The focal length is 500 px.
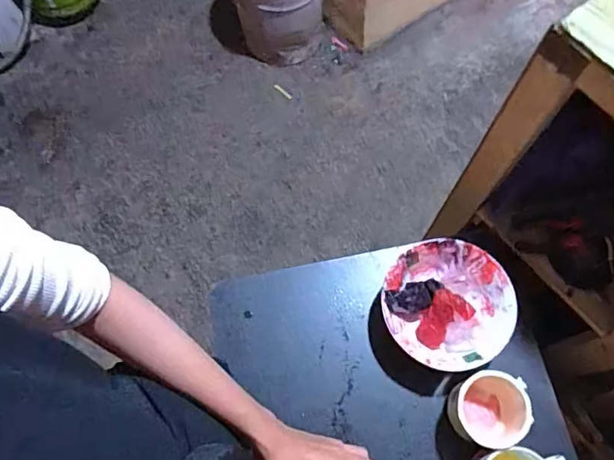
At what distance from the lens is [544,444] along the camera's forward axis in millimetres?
578

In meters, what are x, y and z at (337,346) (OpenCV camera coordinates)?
(0.039, 0.146, 0.632)

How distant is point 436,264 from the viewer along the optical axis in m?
0.633

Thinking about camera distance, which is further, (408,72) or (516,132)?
(408,72)

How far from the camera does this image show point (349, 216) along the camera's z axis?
1.444 meters

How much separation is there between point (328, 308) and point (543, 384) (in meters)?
0.286

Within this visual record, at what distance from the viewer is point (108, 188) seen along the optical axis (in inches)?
61.91

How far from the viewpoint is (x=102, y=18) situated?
1725 mm

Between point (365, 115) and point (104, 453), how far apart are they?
57.37 inches

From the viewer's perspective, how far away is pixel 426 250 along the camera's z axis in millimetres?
625

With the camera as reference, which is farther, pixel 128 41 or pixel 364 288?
pixel 128 41

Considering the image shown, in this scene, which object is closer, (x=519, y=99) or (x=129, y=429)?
(x=129, y=429)

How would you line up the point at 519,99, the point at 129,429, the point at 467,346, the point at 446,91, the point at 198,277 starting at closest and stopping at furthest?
1. the point at 129,429
2. the point at 519,99
3. the point at 467,346
4. the point at 198,277
5. the point at 446,91

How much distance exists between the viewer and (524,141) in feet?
1.850

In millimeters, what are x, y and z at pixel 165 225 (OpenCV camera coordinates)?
(-407, -14, 1480)

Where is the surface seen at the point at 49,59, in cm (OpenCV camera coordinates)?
(-85.8, -57.1, 172.3)

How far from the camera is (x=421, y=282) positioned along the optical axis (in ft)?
2.079

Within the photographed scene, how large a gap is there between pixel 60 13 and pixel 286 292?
4.993 ft

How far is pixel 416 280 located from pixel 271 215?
34.02 inches

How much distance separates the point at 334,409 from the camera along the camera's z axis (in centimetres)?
60.6

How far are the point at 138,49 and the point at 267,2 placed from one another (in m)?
0.535

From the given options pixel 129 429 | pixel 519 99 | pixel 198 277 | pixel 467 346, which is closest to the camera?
pixel 129 429

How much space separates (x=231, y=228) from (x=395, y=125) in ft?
1.994
